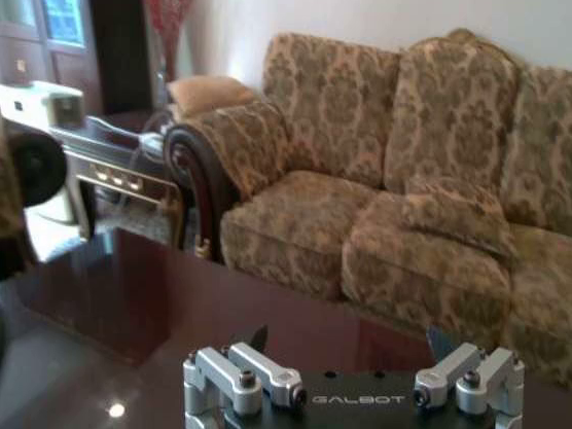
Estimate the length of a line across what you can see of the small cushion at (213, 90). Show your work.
Real size: about 39.3 cm
Edges: (174, 100), (243, 84)
Size in pixels = sqrt((243 - 174)^2 + (100 - 84)^2) = 71 px
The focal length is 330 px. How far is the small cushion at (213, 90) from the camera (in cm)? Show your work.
Depth = focal length * real size / size in pixels = 330 * 39.3 / 71 = 182.7 cm
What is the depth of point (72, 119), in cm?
198.5
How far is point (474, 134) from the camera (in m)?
1.548
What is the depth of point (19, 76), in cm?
241.8
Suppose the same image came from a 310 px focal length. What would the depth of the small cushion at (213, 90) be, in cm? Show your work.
Depth = focal length * real size / size in pixels = 310 * 39.3 / 71 = 171.6 cm
